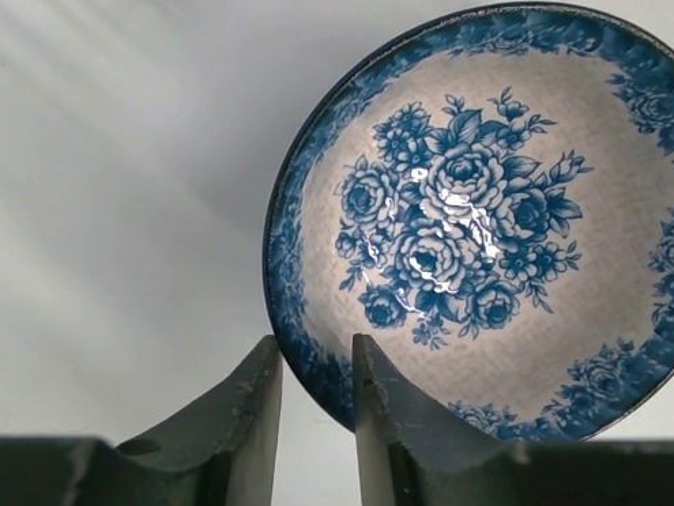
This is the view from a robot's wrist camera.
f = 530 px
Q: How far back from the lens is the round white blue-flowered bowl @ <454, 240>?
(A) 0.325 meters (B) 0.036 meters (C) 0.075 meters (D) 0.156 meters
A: (D) 0.156 meters
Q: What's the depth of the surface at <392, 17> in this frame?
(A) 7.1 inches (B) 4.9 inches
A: (A) 7.1 inches
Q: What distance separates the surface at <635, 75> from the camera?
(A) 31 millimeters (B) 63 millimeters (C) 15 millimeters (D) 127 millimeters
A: (D) 127 millimeters
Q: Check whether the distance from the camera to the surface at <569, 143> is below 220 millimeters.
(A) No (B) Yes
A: (B) Yes
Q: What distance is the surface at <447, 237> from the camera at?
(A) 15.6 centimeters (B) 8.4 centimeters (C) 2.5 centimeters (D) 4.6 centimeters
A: (A) 15.6 centimeters
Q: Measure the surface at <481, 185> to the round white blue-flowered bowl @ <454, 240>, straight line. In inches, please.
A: 0.7 inches.
